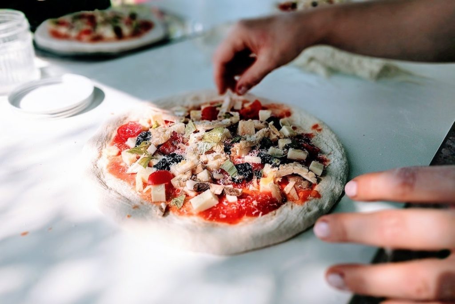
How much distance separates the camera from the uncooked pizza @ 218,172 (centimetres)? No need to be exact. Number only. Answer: 55
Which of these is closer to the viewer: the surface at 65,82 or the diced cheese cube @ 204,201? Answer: diced cheese cube @ 204,201
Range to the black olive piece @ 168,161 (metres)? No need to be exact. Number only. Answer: 0.55
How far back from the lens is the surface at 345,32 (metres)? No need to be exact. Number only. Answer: 0.63
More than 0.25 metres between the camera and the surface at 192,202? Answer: Yes
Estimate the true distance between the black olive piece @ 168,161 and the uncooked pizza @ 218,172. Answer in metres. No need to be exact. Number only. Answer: 0.05
